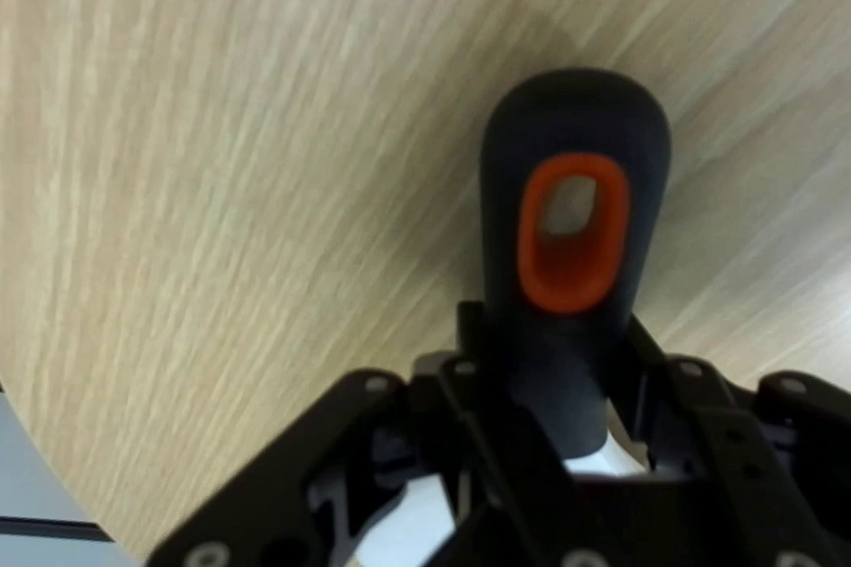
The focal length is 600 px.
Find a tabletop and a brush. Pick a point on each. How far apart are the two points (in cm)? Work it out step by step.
Tabletop: at (175, 241), depth ≈ 17.4 cm
Brush: at (572, 278), depth ≈ 12.9 cm
Difference across the image ≈ 10.6 cm
Depth difference = 17.4 - 12.9 = 4.5 cm
Distance = sqrt(difference across the image^2 + depth difference^2) = sqrt(10.6^2 + 4.5^2) = 11.5 cm
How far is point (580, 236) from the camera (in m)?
0.13
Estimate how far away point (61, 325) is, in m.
0.21
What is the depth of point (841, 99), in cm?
12.6
